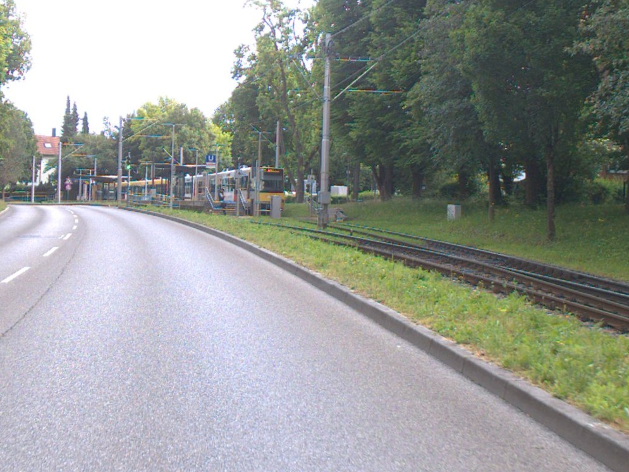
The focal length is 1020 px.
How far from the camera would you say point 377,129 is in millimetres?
58176

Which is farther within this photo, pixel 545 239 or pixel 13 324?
pixel 545 239

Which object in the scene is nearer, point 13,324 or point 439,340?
point 439,340

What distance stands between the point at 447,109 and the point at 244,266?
79.5ft

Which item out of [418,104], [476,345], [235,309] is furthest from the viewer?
[418,104]

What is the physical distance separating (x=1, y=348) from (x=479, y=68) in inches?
1021

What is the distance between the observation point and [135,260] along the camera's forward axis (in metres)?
19.9

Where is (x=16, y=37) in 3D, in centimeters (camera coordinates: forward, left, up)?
(3727, 1121, 712)

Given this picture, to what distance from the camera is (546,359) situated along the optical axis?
765cm

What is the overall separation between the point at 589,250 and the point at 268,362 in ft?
76.6

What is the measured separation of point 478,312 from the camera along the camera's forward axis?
1094 centimetres

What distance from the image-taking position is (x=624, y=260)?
1066 inches

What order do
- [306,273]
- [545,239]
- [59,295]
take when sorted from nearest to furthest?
[59,295]
[306,273]
[545,239]

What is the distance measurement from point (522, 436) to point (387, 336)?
3.96m

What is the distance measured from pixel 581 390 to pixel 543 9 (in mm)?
26812

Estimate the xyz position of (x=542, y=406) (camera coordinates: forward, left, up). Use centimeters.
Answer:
(695, -148, -106)

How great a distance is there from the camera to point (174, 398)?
7.25 meters

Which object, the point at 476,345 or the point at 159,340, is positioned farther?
the point at 159,340

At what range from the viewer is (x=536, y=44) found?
105ft

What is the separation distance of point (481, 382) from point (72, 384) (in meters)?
3.11

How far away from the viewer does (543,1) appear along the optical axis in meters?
32.1

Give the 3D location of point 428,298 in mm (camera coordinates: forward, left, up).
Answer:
(11771, -1271, -672)

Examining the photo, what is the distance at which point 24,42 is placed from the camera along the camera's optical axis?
123 ft
